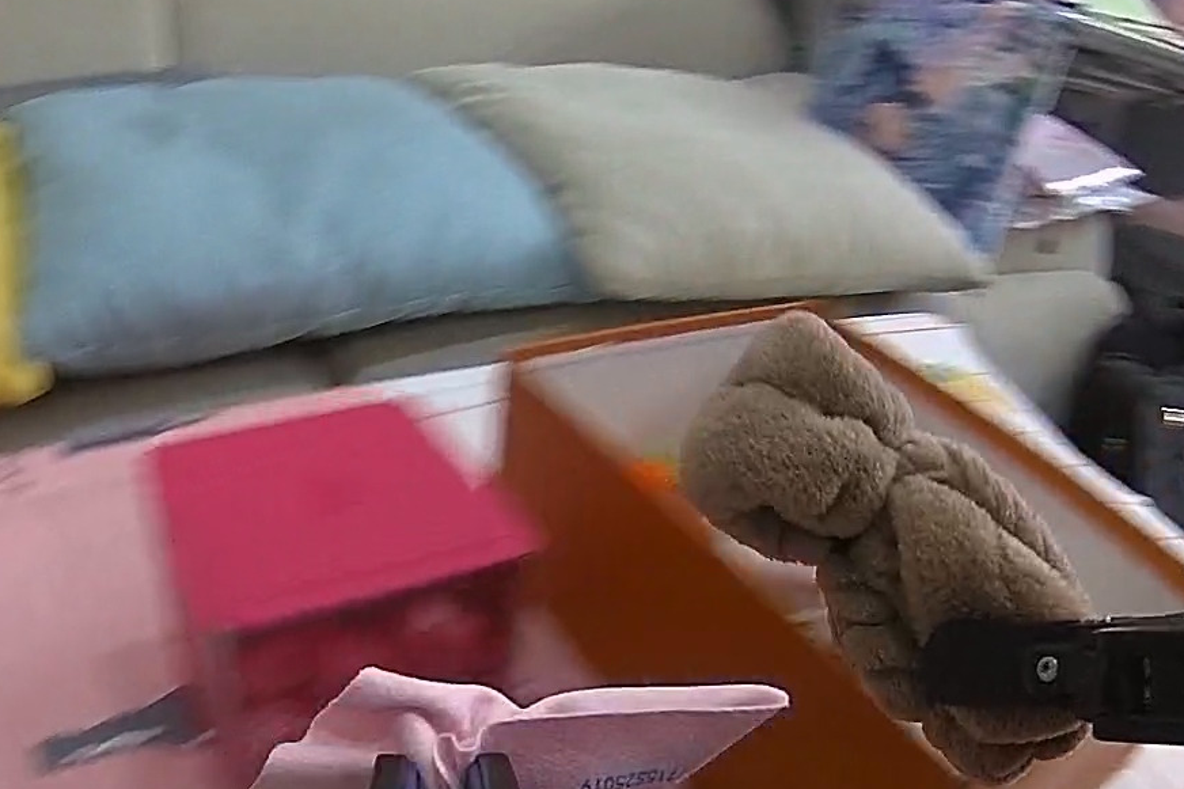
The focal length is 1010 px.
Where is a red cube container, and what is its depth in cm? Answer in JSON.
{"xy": [330, 547], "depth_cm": 34.9}
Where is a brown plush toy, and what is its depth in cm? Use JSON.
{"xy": [805, 456], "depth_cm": 21.7}
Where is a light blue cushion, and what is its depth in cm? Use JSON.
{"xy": [217, 217], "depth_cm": 67.5}
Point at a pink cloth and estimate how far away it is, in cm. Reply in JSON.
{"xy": [610, 750], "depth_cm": 15.6}
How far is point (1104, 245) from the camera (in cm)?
110.7
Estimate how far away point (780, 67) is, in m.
1.523
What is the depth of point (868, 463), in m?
0.217
